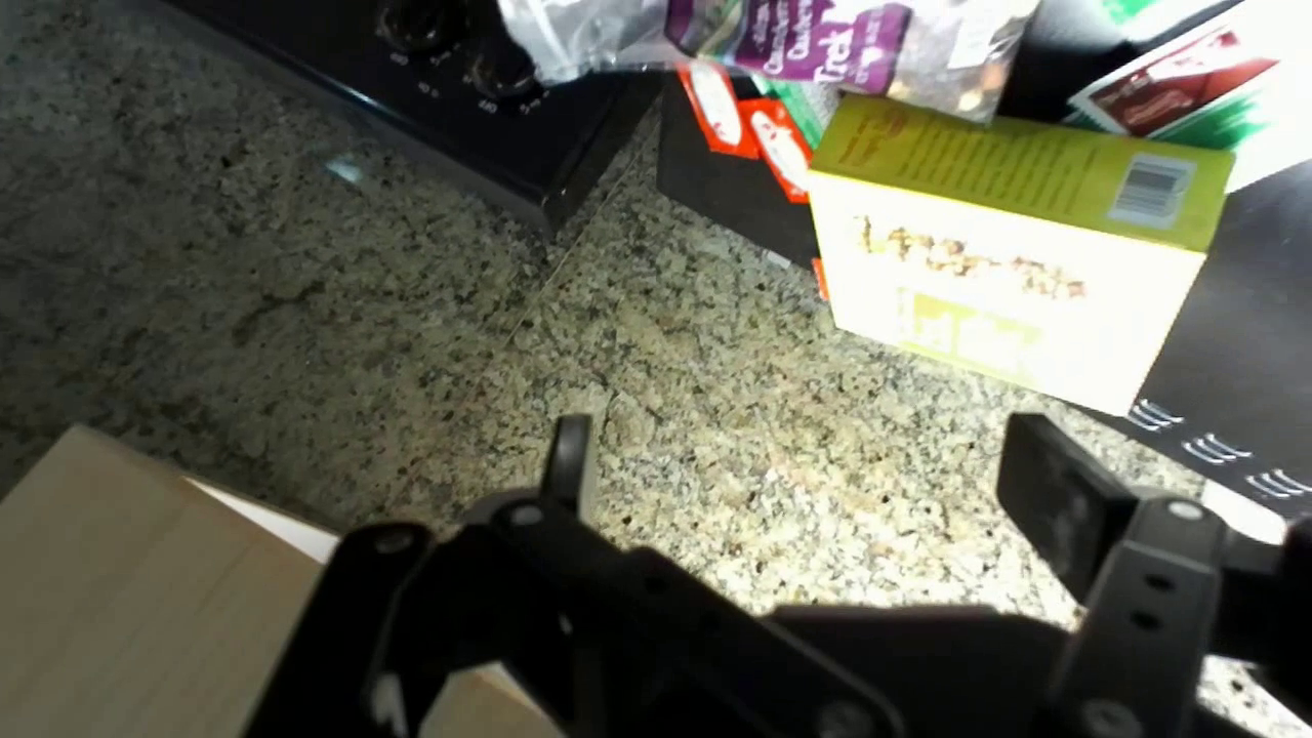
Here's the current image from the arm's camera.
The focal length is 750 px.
<question>What would you say the width of the yellow-green box is (cm)?</question>
<answer>15.4</answer>
<question>How far into the scene is the yellow-green box, counting from the camera (cm)?</question>
<answer>30.3</answer>
